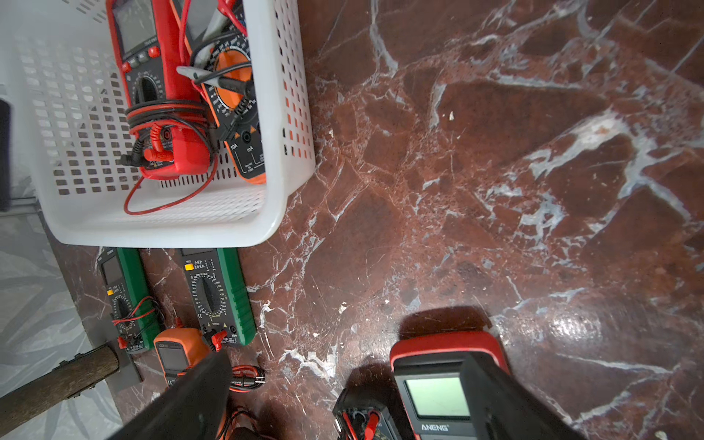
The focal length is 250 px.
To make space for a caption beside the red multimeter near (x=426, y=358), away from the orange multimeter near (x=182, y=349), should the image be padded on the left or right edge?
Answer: Right
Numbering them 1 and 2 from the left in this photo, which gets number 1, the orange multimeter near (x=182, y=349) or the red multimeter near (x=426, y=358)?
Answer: The orange multimeter
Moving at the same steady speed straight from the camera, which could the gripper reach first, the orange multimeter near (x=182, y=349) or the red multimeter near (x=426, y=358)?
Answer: The red multimeter
